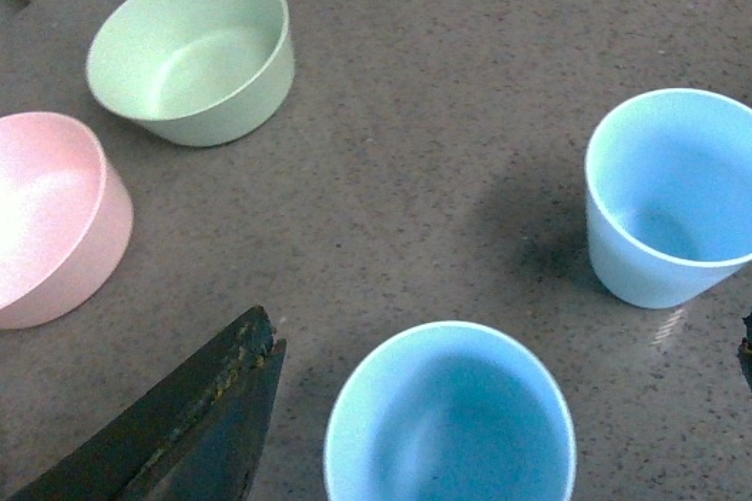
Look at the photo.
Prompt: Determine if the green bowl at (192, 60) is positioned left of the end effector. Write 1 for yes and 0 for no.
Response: 1

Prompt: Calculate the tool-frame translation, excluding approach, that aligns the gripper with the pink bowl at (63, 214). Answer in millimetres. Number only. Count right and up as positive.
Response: (-227, -101)

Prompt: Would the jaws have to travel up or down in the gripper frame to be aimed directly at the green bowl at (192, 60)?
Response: down

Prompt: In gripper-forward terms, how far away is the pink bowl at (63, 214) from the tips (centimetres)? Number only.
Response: 19.5

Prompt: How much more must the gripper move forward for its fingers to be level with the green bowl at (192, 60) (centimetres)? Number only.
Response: 28.2

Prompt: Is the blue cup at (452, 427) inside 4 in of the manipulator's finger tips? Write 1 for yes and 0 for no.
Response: 0

